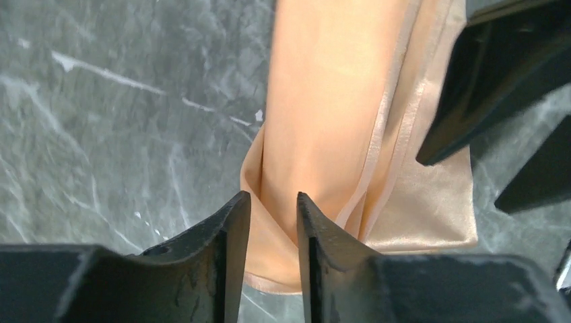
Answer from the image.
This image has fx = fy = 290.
Which is further off, the surface at (192, 123) or the surface at (25, 300)?
The surface at (192, 123).

Which is further off, the surface at (161, 161) or the surface at (469, 26)?
The surface at (161, 161).

Which is further off, the surface at (503, 205) or the surface at (91, 159)?
The surface at (91, 159).

Please determine how far apart the surface at (91, 159) and the surface at (25, 300) are.
245 millimeters.

Checking: how far is the surface at (262, 91) from my camera right now?
225 millimeters.

